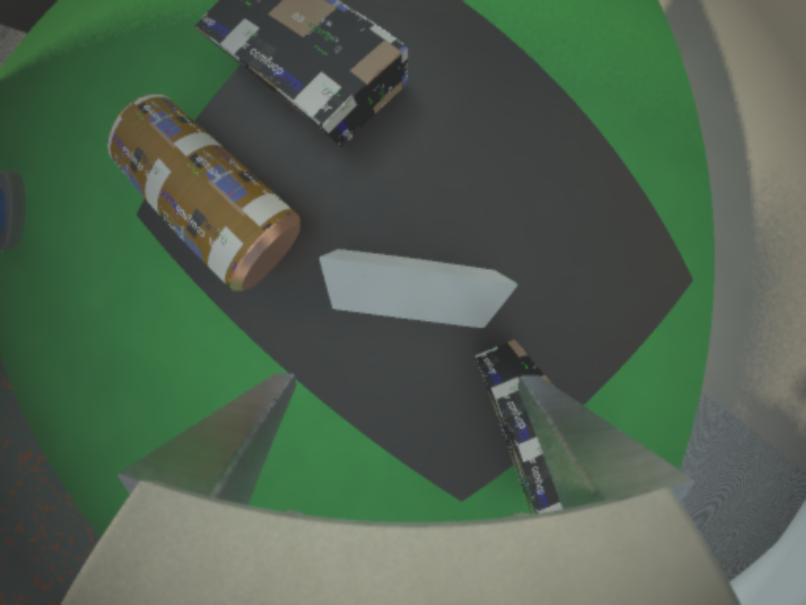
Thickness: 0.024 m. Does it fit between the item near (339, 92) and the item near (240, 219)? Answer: Yes.
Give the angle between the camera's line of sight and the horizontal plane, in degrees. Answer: 76
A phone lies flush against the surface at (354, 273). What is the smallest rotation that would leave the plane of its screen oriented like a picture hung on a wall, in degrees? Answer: 39
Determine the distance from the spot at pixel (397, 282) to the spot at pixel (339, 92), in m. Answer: 0.095
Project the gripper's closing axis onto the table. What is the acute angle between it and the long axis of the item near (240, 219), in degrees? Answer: 42
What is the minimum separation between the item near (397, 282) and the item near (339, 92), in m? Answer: 0.060
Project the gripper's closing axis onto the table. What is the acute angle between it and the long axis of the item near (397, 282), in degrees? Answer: 7
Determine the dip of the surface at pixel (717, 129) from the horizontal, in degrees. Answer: 90
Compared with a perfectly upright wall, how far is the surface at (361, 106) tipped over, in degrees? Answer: 0
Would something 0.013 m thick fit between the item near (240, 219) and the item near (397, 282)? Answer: Yes.
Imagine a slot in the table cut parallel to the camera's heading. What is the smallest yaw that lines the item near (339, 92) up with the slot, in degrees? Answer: 49
